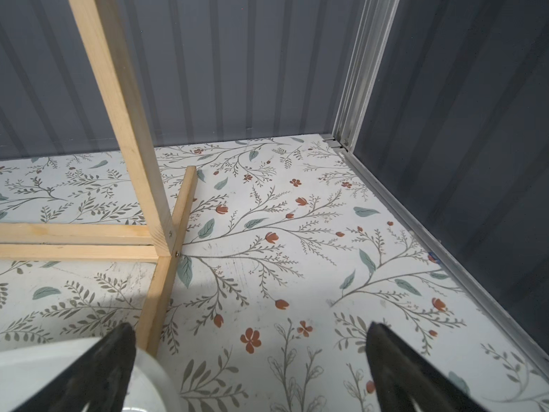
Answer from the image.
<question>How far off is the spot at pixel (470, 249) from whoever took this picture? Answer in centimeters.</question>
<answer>About 31.8 cm.</answer>
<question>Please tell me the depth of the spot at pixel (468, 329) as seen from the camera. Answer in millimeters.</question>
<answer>226 mm or so.</answer>
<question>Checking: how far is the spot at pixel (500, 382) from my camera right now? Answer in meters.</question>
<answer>Close to 0.198 m.</answer>
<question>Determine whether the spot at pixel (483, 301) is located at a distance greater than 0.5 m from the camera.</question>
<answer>no</answer>
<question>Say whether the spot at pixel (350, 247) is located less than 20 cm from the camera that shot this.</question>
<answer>no</answer>
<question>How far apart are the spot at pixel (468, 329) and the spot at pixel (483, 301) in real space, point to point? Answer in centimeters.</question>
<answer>Close to 7.7 cm.</answer>
